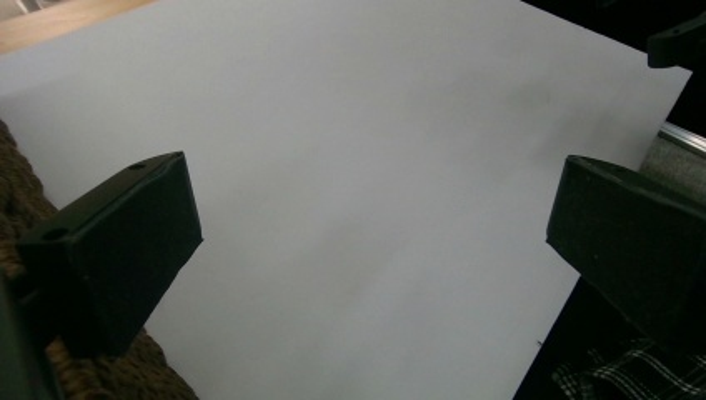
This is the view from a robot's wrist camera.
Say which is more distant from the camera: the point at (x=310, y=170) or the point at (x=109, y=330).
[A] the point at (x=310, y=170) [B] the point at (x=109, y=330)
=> A
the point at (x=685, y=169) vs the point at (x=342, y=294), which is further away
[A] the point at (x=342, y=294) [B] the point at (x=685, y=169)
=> B
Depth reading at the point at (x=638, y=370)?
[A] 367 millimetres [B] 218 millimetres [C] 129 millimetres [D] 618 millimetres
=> B
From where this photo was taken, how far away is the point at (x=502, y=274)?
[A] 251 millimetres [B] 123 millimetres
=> A
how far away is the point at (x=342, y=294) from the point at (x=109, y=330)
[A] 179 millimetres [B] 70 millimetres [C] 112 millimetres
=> A
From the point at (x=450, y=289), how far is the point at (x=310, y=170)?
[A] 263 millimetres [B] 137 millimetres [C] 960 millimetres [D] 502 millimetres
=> B
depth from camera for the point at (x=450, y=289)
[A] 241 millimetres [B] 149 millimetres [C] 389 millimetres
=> A
